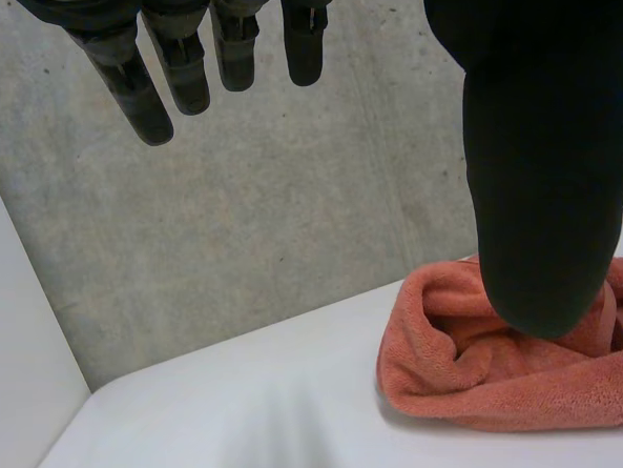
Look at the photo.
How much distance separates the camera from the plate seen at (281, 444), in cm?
No plate in this image.
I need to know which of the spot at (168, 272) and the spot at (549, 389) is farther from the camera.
spot at (168, 272)
